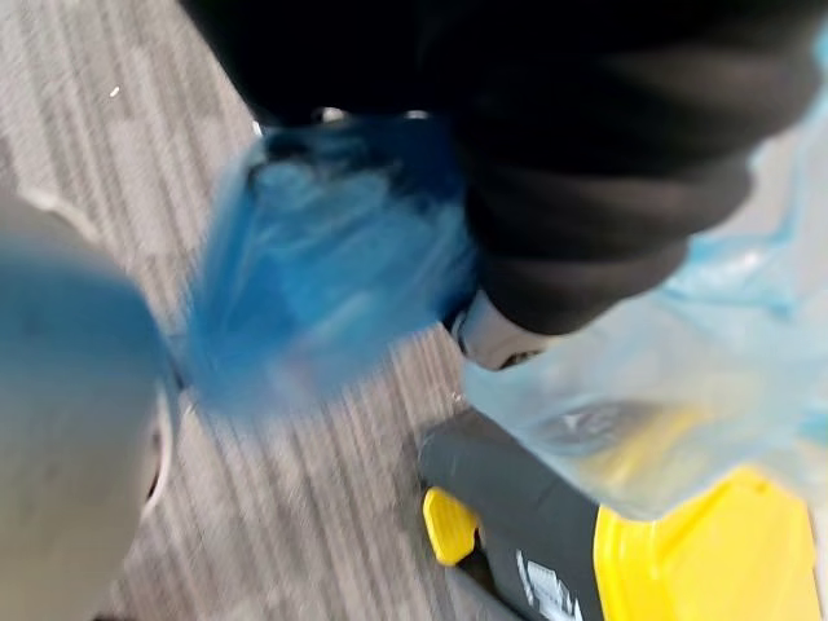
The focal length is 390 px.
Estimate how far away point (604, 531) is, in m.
0.293
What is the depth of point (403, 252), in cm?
8.4
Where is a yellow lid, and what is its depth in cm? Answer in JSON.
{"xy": [449, 523], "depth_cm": 60.2}
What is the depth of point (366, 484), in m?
0.606
